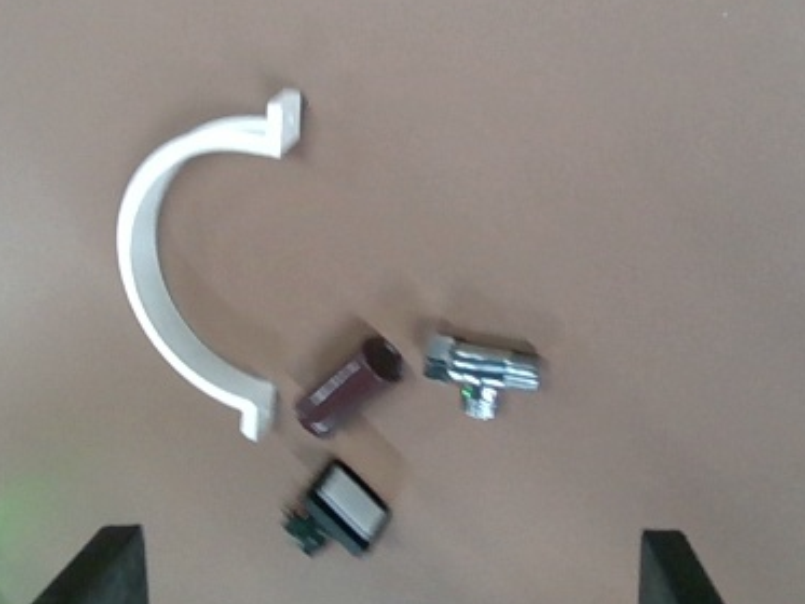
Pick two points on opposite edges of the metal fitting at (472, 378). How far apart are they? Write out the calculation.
Real size ≈ 5.2 cm
Opposite edges: (427, 369), (526, 390)
Size in the image = √((526 − 427)² + (390 − 369)²) = 101 px
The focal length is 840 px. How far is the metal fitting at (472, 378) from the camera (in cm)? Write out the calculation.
Distance = focal length × real size / size in the image = 840 × 5.2 / 101 = 43.2 cm
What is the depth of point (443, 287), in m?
0.44
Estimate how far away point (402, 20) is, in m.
0.39
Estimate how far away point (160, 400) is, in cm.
51.9
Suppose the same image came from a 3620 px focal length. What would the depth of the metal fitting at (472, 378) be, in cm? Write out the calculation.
Distance = focal length × real size / size in the image = 3620 × 5.2 / 101 = 186.4 cm
